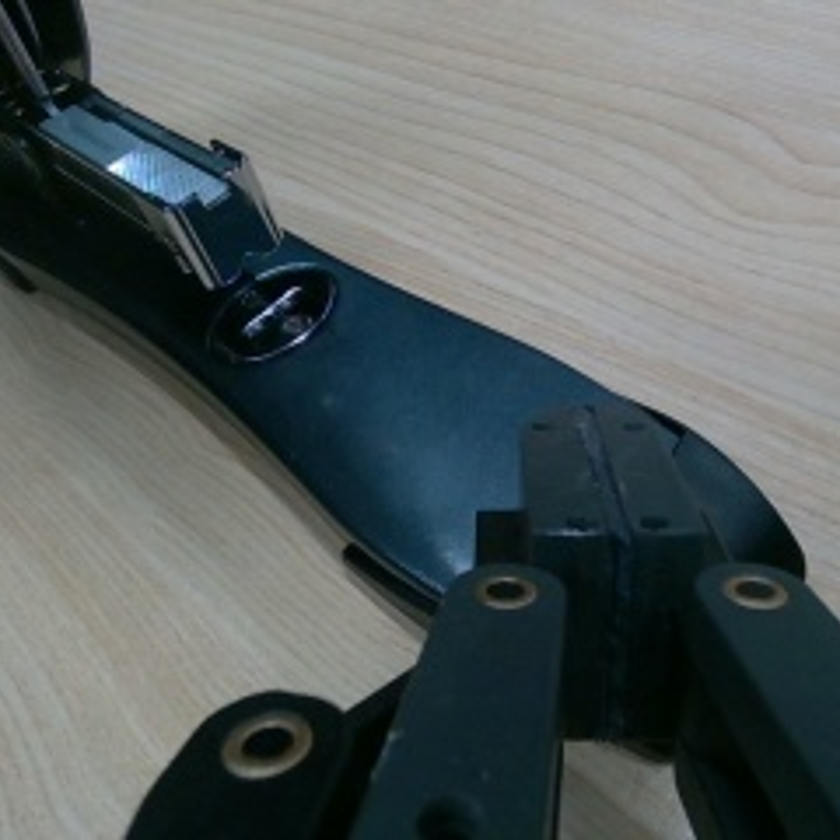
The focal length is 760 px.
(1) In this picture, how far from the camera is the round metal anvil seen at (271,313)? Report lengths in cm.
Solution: 14.9 cm, roughly.
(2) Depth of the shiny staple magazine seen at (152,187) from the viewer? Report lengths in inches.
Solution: The camera is 5.4 in from the shiny staple magazine seen at (152,187).
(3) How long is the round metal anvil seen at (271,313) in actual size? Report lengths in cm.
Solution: Around 2.7 cm, longest side.
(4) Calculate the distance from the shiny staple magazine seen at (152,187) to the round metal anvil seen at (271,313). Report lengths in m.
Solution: 0.030 m
